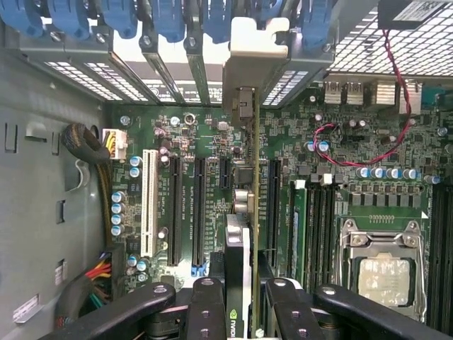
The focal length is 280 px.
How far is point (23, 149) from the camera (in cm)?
14.1
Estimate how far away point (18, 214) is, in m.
0.140
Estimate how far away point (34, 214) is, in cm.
15.2
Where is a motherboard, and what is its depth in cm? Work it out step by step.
Location: (352, 227)
Endpoints: (113, 179), (442, 211)
Apparent size = sqrt((442 - 113)^2 + (211 - 179)^2) = 331 px
True size ≈ 28.4 cm
Distance = focal length * true size / apparent size = 280 * 28.4 / 331 = 24.0 cm
